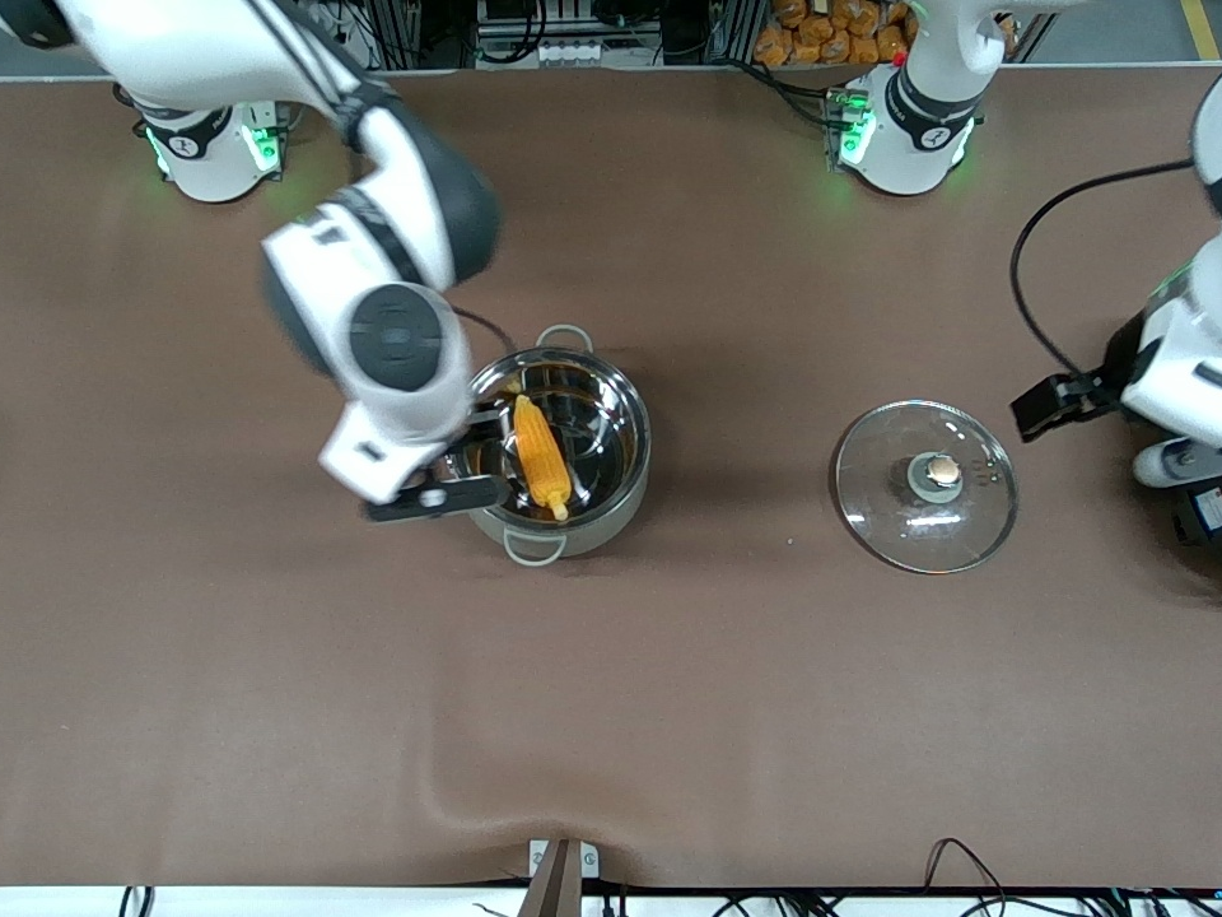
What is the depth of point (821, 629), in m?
1.038
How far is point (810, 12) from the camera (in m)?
2.108
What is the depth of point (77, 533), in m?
1.106
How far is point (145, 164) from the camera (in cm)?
129.9
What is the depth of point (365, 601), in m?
1.067
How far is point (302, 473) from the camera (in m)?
1.129
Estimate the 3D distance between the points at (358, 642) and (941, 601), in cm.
73.8
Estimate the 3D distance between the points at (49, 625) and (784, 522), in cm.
95.9
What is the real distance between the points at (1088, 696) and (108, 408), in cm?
133.3
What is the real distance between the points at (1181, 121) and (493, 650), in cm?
133.4
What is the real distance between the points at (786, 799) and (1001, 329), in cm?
71.7
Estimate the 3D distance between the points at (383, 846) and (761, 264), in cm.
92.9
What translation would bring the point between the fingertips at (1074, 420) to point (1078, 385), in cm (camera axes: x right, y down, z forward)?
-5.6, -2.2, -9.4
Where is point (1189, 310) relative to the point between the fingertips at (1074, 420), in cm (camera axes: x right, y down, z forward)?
-5.7, -5.9, -20.2
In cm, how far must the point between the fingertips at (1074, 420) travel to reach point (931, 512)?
38.7
